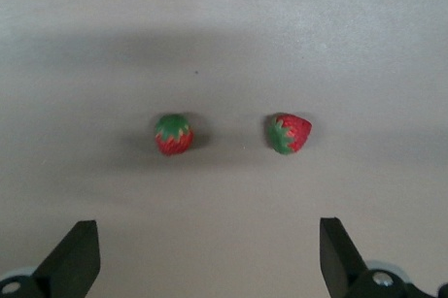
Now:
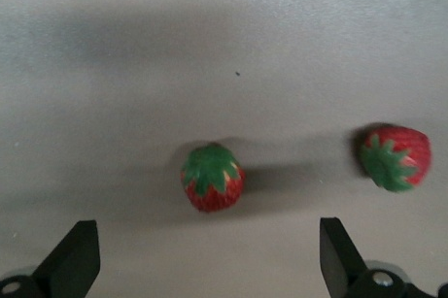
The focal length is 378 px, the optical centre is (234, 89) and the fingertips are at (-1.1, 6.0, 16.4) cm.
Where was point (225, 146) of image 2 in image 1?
[184, 116]
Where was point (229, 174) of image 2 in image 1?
[183, 131]
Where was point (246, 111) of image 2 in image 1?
[199, 96]
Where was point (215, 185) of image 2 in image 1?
[172, 136]
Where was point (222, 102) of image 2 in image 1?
[184, 89]
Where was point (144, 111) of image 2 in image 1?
[136, 90]
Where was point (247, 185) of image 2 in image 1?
[195, 143]
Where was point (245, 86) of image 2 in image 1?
[200, 81]
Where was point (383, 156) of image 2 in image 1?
[277, 130]
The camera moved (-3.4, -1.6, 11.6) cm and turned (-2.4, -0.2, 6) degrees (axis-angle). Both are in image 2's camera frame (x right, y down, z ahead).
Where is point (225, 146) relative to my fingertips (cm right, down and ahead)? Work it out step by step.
In image 1: (184, 116)
Lens distortion: small
Without the rotation = (184, 116) rotated by (2.4, 0.2, -6) degrees = (188, 105)
Shift in y = 105 - 146 = -41 px
Pixels from centre = 105 - 89 = 16 px
Depth = (focal length * move down - pixels from centre * move ahead) / shift = (378 * (-1.6) - 16 * 11.6) / (-41) = (-604.8 - 185.6) / (-41) = -790.4 / (-41) = 19.3 cm
Right of the camera = (x - centre x) * depth / focal length = (225 - 234) * 19.3 / 378 = -0.5 cm
Down from the camera = (y - centre y) * depth / focal length = (146 - 89) * 19.3 / 378 = 2.9 cm
From the fingertips = (right, down, depth) - fingertips = (-0.5, 2.9, 19.3) - (-1.1, 6.0, 16.4) = (0.6, -3.1, 2.9) cm
Between the fingers? no
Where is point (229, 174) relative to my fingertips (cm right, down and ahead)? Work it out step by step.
In image 1: (183, 131)
Lens distortion: small
Without the rotation = (183, 131) rotated by (2.4, 0.2, -6) degrees = (188, 120)
Shift in y = 120 - 174 = -54 px
Pixels from centre = 120 - 89 = 31 px
Depth = (focal length * move down - pixels from centre * move ahead) / shift = (378 * (-1.6) - 31 * 11.6) / (-54) = (-604.8 - 359.6) / (-54) = -964.4 / (-54) = 17.9 cm
Right of the camera = (x - centre x) * depth / focal length = (229 - 234) * 17.9 / 378 = -0.2 cm
Down from the camera = (y - centre y) * depth / focal length = (174 - 89) * 17.9 / 378 = 4.0 cm
From the fingertips = (right, down, depth) - fingertips = (-0.2, 4.0, 17.9) - (-1.1, 6.0, 16.4) = (0.9, -2.0, 1.5) cm
Between the fingers? no
